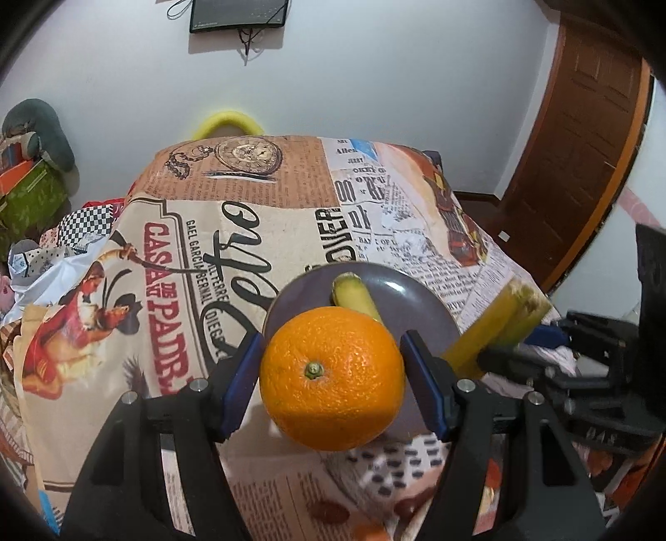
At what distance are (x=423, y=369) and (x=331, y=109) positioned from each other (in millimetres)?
1303

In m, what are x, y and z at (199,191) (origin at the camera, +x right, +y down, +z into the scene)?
(-0.208, -0.119, 0.345)

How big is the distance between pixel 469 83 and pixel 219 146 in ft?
5.114

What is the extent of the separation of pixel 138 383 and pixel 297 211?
31.9 centimetres

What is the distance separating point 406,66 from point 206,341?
1.448 metres

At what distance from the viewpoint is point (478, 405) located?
6.2 centimetres

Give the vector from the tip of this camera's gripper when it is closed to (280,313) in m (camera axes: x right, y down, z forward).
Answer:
(-0.049, 0.007, 0.101)

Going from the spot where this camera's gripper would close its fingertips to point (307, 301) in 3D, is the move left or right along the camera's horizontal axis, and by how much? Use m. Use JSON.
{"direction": "left", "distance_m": 0.026}

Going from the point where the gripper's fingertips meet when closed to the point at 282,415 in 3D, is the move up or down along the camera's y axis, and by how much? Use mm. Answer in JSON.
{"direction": "down", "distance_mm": 23}

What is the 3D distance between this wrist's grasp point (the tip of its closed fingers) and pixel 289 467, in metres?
0.123

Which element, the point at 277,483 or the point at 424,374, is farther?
the point at 277,483

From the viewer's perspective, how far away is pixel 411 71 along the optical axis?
1012 mm

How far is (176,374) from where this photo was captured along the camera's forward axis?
18.1 centimetres

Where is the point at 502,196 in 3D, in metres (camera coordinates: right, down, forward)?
(1.488, -0.635, 1.842)

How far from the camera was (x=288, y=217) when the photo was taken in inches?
14.75

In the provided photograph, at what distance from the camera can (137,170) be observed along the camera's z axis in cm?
93.8

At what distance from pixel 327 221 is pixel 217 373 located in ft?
1.053

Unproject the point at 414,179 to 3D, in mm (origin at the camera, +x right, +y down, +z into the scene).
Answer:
(153, -169, 448)

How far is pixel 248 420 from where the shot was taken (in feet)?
0.559

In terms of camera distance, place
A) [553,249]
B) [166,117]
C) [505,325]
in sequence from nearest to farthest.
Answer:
[505,325], [166,117], [553,249]

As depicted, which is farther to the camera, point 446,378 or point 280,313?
point 280,313

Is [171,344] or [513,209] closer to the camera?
[171,344]

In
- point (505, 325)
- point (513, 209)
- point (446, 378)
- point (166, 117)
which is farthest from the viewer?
point (513, 209)

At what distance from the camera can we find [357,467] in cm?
15.7

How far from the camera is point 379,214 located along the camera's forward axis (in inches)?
16.02

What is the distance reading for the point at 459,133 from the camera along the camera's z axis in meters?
1.380

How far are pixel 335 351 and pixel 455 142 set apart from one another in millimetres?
1792
